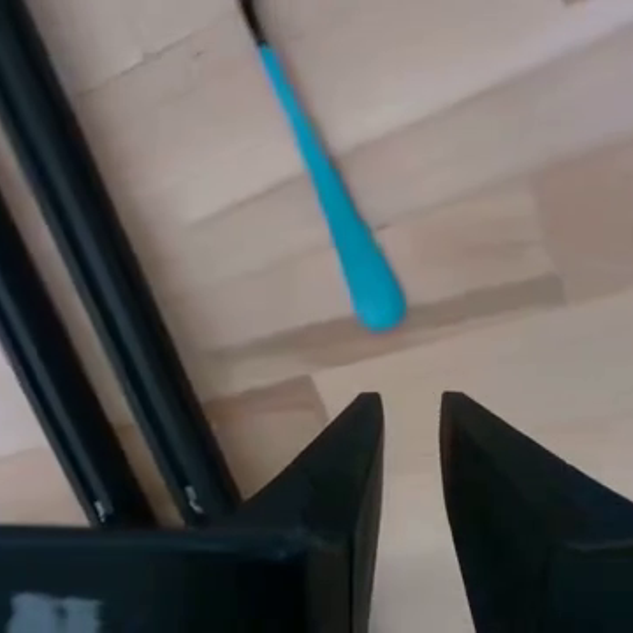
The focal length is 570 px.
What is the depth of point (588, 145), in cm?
18.6
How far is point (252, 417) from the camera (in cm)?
25.2
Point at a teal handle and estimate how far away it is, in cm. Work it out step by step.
Location: (371, 280)
Opposite edges: (270, 46), (390, 327)
Span in the image = sqrt((390 - 270)^2 + (327 - 46)^2) = 306 px
Actual span: about 11.1 cm
Distance from the camera = focal length * actual span / span in the image = 570 * 11.1 / 306 = 20.7 cm
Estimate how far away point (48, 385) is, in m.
0.26
